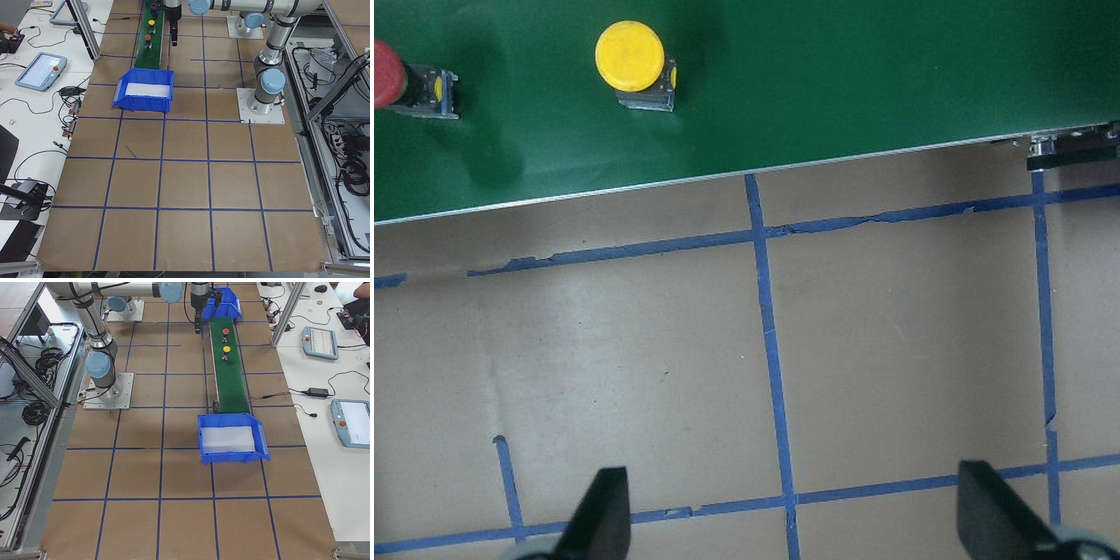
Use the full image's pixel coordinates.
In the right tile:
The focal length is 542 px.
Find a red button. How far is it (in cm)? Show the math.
Position in the image: (382, 73)
Edges: (390, 47), (390, 104)
Size in pixels = 104 − 47 = 57 px
True size ≈ 3.3 cm
Distance = focal length × true size ÷ size in pixels = 542 × 3.3 ÷ 57 = 31.4 cm
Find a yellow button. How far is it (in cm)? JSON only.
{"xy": [630, 56], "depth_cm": 32.5}
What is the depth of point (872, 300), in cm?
46.4
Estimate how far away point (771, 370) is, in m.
0.471
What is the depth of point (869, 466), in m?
0.483
